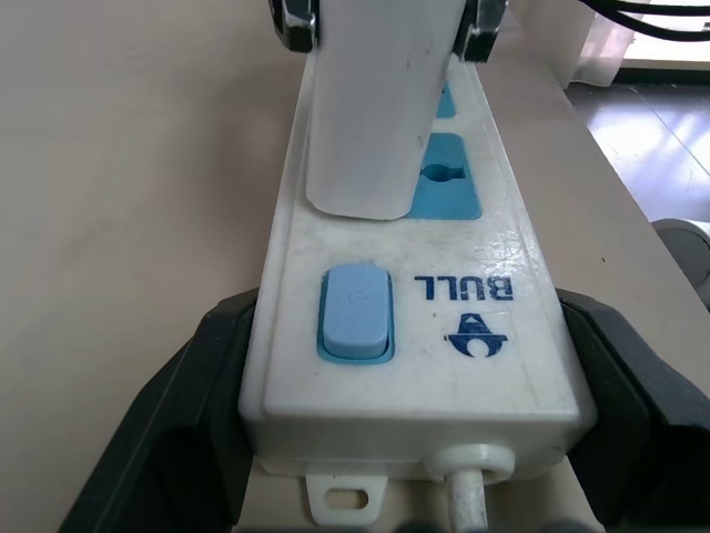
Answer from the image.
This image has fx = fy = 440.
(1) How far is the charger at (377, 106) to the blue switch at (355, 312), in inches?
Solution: 1.4 inches
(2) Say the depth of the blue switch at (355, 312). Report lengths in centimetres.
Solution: 7.7 centimetres
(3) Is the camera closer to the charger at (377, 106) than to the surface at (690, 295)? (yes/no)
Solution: Yes
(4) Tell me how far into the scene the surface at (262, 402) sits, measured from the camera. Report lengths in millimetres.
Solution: 69 millimetres
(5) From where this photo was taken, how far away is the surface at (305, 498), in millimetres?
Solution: 88 millimetres
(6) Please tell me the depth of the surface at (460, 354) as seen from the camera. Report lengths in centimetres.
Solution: 7.6 centimetres
